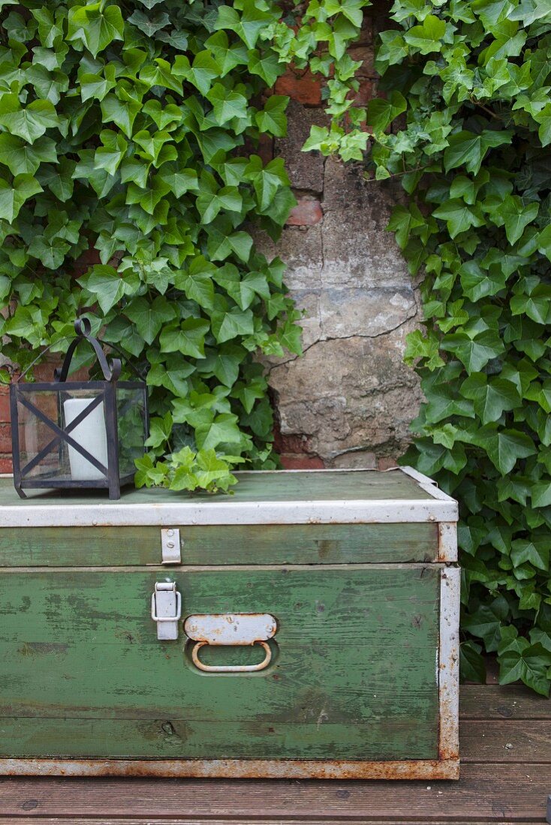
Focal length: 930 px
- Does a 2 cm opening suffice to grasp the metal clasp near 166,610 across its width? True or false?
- False
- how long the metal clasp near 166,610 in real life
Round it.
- Approximately 8 cm
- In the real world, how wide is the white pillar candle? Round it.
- Approximately 6 cm
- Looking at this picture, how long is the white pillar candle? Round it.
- Approximately 12 cm
